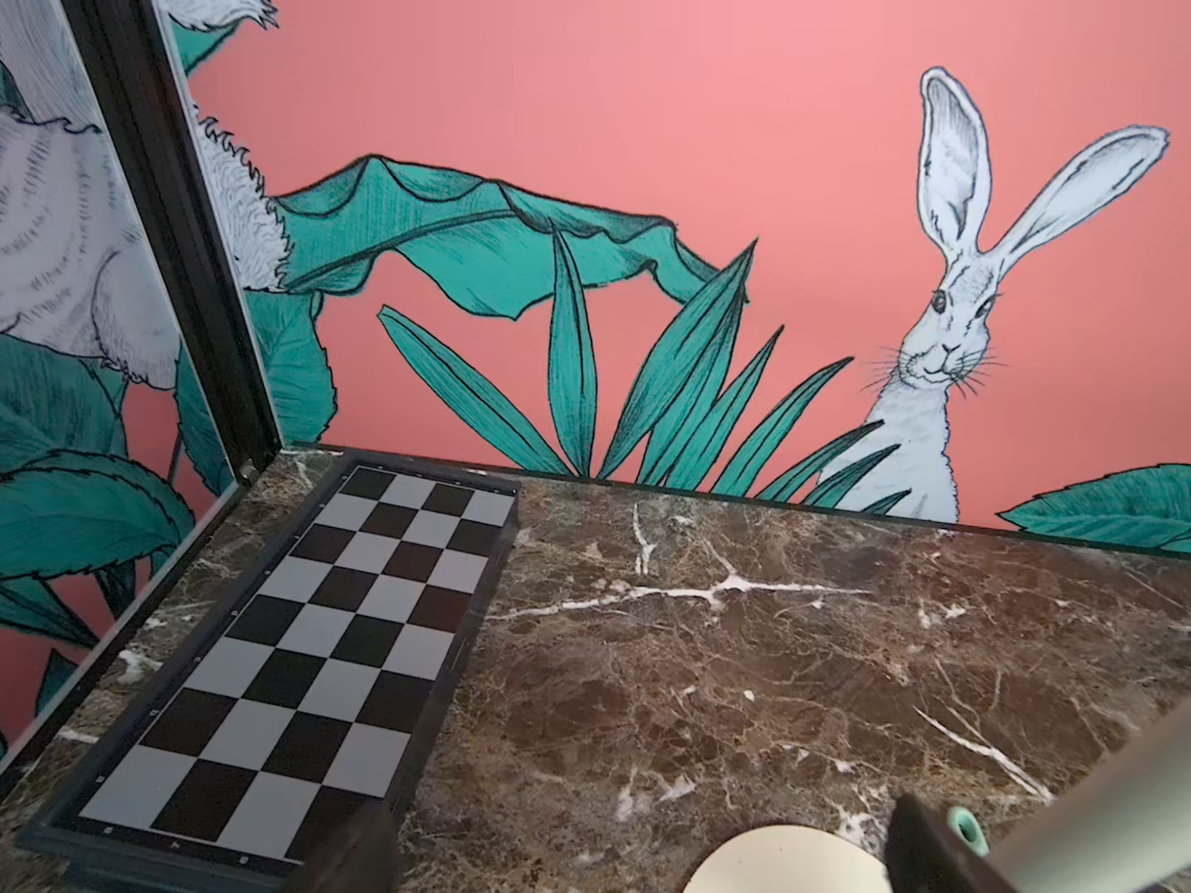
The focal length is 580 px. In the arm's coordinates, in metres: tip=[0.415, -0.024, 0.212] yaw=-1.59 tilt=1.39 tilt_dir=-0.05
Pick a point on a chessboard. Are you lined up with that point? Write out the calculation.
Chessboard: at (286, 720)
Spot straight below the gripper: below the image
Error right in the image: about -0.139 m
Error up in the image: about 0.108 m
Image right, in the arm's axes = (cos(yaw), sin(yaw)) = (cos(-1.59), sin(-1.59)) = (-0.019, -1.000)
Image up, in the arm's axes = (-sin(yaw), cos(yaw)) = (1.000, -0.019)
Move = error right * image right + error up * image up = -0.139 * (-0.019, -1.000) + 0.108 * (1.000, -0.019) = (0.111, 0.137) m
Target = tip + move = (0.415, -0.024) + (0.111, 0.137) = (0.526, 0.113) m
Distance to move = sqrt(0.111^2 + 0.137^2) = 0.176 m
Lined up (within 0.02 m)? 0.176 >= 0.02, so no
